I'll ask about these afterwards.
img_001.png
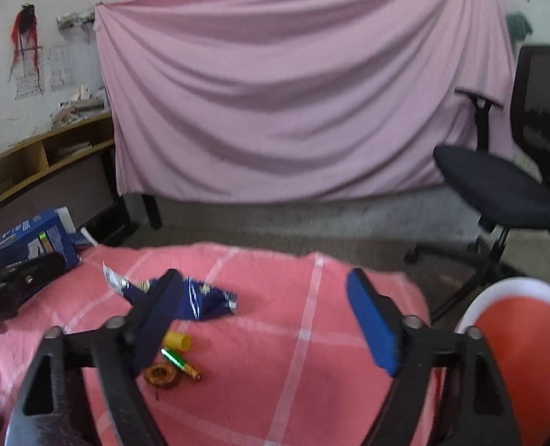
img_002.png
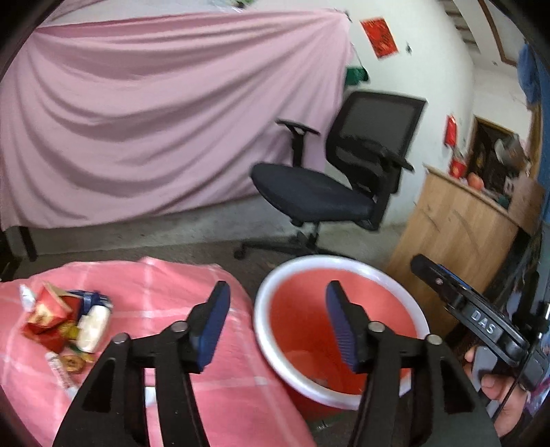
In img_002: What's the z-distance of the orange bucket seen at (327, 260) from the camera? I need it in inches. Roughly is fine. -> 15 inches
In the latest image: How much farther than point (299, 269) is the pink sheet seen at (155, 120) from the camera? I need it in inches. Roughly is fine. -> 13 inches
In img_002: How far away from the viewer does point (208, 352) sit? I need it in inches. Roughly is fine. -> 3 inches
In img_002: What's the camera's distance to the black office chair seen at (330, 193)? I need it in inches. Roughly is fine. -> 27 inches
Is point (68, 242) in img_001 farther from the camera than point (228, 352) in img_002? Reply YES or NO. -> YES
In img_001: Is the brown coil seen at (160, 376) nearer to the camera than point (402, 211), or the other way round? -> the brown coil seen at (160, 376)
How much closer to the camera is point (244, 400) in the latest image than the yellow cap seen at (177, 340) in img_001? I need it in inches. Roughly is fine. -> 1 inch
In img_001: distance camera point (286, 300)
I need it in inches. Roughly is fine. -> 8 inches
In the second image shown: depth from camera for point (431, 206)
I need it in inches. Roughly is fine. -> 23 inches
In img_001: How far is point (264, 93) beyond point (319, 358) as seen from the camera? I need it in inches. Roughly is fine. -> 25 inches
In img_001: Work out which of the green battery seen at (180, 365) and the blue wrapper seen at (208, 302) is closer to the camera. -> the green battery
